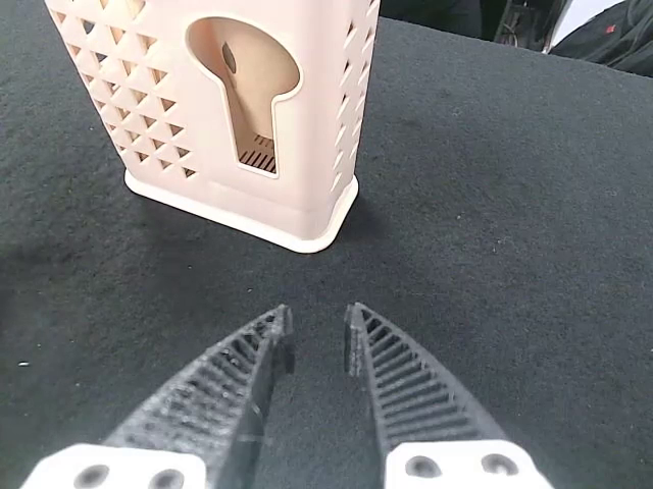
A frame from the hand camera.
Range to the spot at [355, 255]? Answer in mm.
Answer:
around 267 millimetres
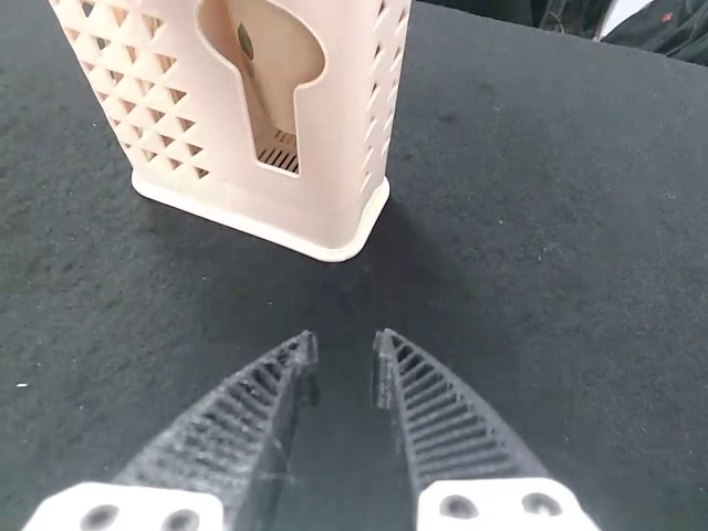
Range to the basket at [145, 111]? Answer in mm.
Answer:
around 231 millimetres
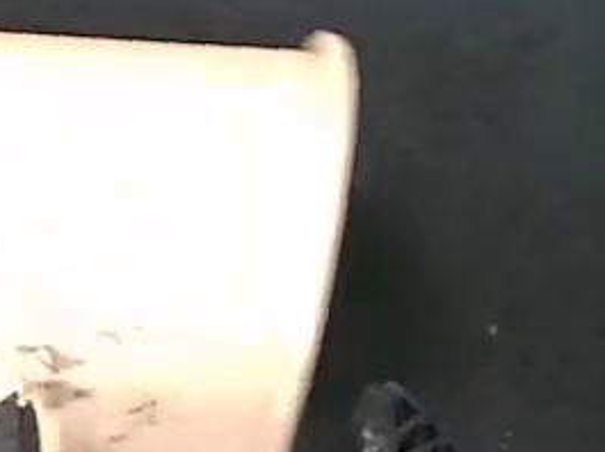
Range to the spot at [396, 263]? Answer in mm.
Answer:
around 194 millimetres
